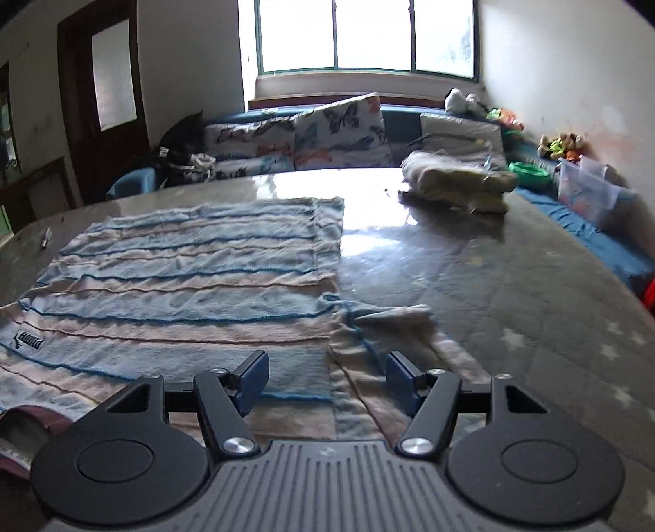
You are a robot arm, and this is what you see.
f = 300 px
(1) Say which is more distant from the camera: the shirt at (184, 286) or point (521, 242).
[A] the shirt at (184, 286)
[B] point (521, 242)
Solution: [B]
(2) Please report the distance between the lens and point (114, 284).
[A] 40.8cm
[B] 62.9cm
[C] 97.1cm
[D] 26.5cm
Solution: [D]
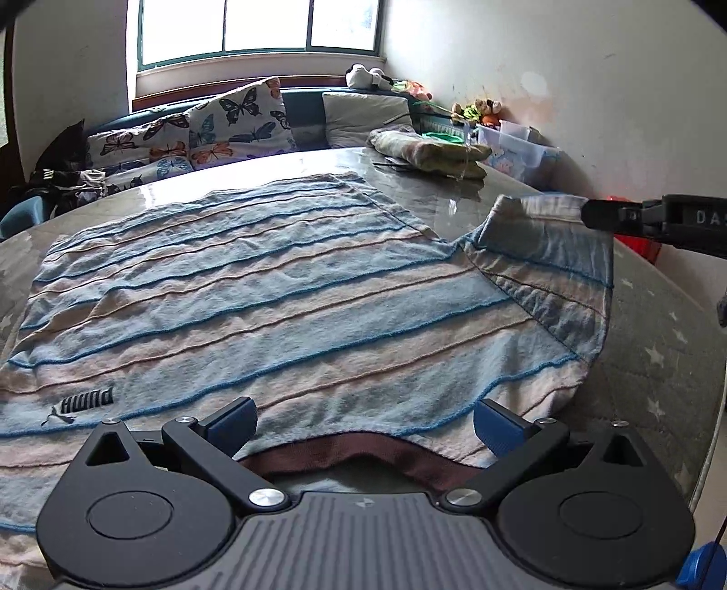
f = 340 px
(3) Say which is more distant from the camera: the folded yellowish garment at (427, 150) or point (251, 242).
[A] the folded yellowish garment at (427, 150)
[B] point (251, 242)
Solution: [A]
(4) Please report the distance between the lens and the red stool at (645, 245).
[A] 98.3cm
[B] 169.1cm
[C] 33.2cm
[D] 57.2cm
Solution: [A]
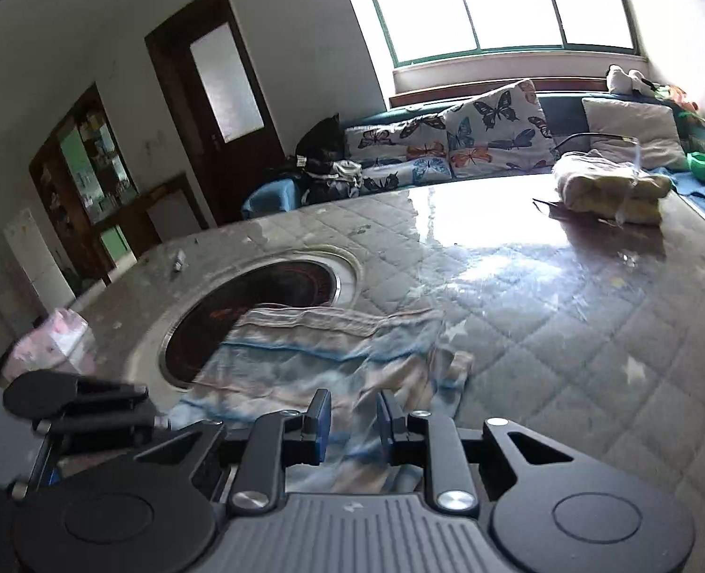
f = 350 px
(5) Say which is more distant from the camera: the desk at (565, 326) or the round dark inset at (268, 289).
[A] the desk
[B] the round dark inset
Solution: [B]
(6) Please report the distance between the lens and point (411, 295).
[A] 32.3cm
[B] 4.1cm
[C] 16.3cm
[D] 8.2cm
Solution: [A]
